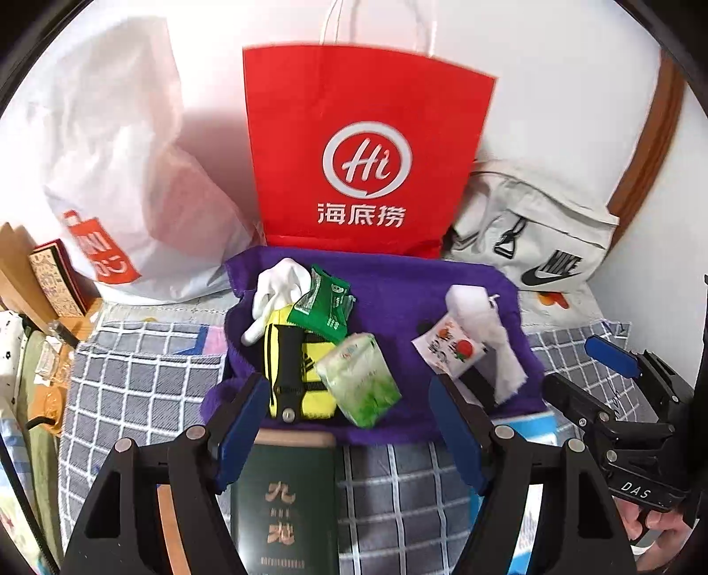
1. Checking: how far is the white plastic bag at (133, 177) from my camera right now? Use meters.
0.142 m
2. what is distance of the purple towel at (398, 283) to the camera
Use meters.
0.343 m
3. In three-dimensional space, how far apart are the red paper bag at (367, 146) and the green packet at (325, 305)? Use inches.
6.2 in
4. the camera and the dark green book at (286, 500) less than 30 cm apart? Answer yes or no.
Yes
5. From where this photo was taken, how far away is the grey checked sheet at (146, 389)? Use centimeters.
23.4 cm
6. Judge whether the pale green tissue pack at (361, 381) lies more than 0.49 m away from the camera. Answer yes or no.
No
